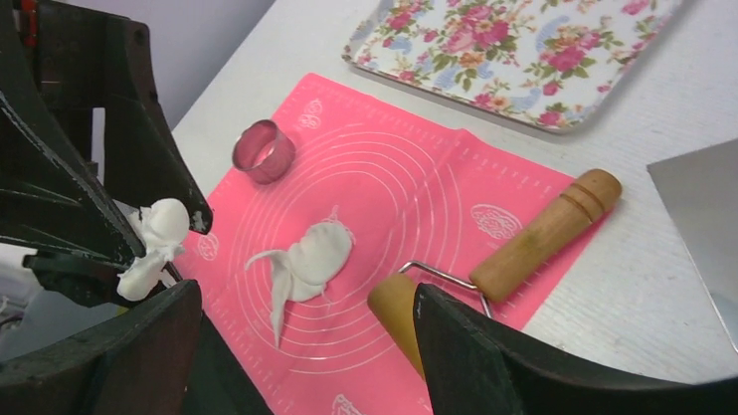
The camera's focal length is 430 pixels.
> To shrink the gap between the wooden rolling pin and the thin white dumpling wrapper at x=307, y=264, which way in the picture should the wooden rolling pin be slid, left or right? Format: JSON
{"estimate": "left"}
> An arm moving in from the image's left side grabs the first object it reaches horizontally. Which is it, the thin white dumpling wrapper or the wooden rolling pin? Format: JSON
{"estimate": "the thin white dumpling wrapper"}
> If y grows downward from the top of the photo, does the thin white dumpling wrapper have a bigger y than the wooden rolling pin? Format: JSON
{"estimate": "yes"}
